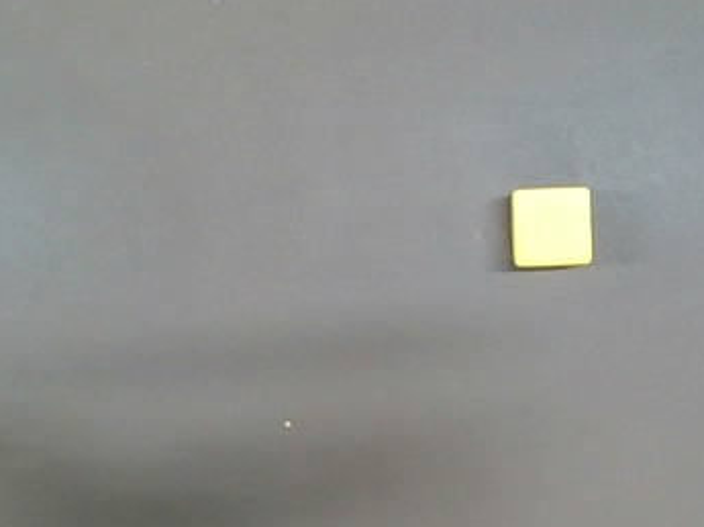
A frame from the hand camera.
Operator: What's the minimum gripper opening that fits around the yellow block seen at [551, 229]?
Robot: around 5.3 cm
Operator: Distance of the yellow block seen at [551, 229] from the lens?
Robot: around 50.3 cm
